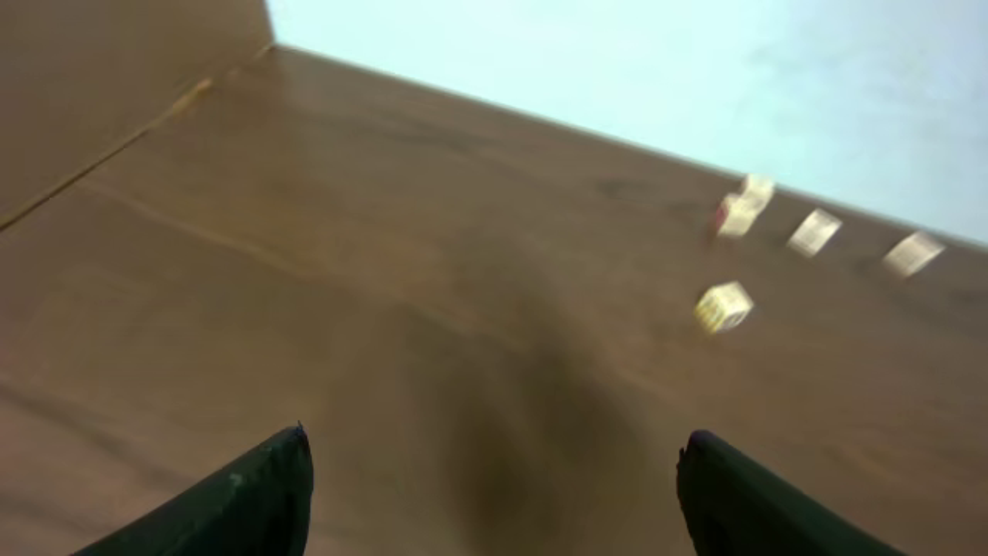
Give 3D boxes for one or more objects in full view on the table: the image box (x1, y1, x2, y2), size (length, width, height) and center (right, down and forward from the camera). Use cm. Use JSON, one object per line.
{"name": "small white cube", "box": [695, 281, 753, 334], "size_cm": [3.4, 3.3, 3.2], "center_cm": [21.7, 3.0, 47.2]}

